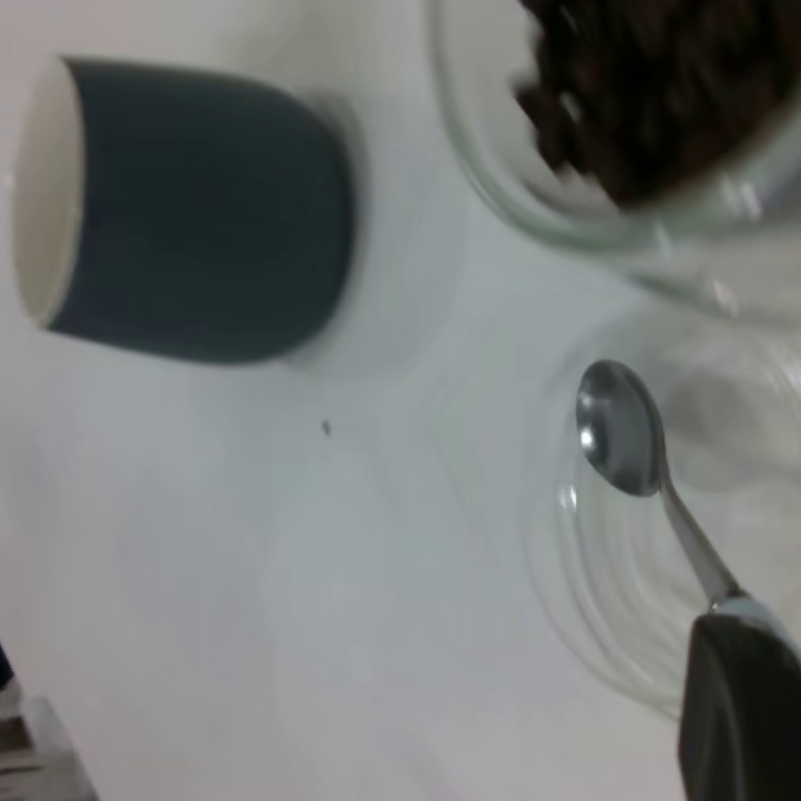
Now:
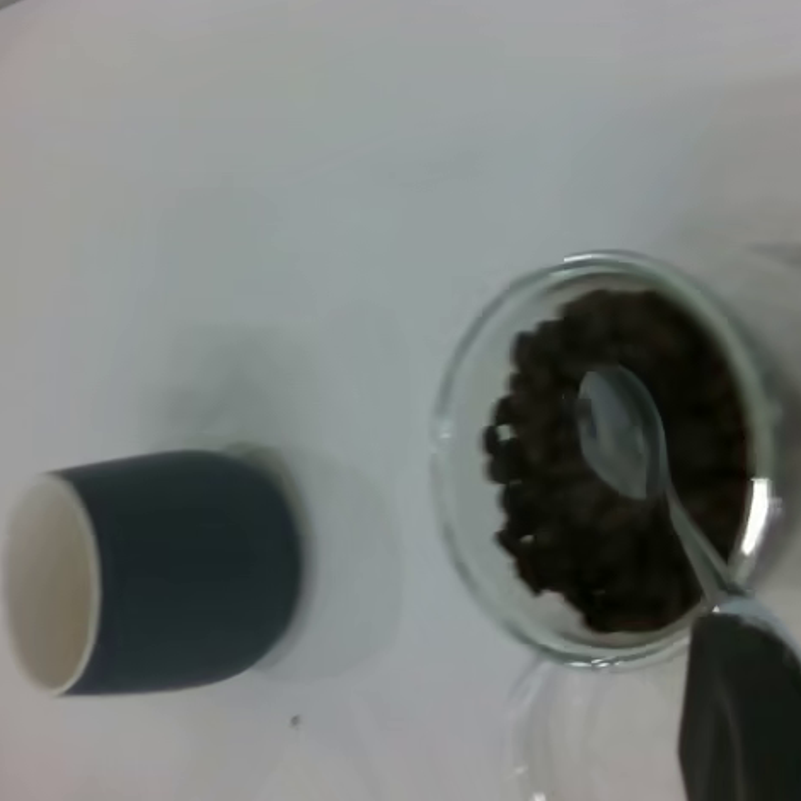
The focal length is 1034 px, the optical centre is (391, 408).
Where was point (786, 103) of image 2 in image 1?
out of view
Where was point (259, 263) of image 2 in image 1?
out of view
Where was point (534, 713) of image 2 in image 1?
[583, 430]
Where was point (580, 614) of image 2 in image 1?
[606, 193]
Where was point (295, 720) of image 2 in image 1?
[326, 426]
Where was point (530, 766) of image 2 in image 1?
[567, 497]
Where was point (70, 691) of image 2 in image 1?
[54, 326]
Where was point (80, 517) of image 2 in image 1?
[74, 113]
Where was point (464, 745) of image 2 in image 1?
[495, 466]
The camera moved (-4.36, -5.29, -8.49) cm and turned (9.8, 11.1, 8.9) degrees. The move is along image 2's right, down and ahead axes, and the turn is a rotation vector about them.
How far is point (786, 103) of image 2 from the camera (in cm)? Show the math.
Match in image 1: out of view, so can't triangulate
Depth by eye: about 27.3 cm
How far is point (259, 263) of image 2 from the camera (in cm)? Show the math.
Match in image 1: out of view, so can't triangulate
Depth by eye: about 43.7 cm
